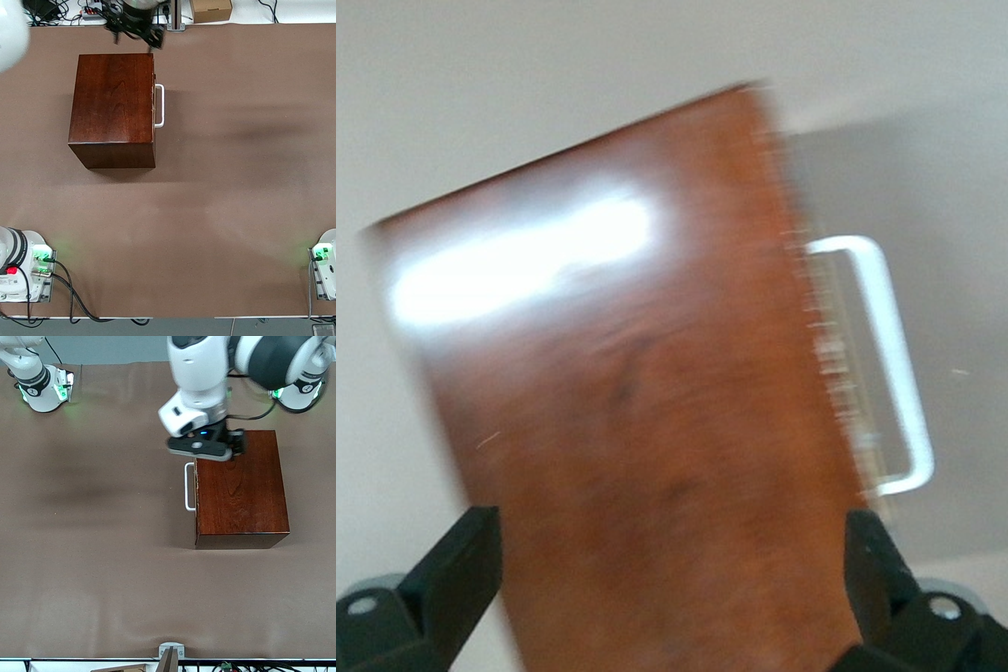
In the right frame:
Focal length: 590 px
Input: Which side would I find the box lid at (630,403) on relative to my fingers, left or right?
Output: left
Input: How far does the hand have to reach forward to get level with the box lid at (630,403)?
Output: 17.6cm
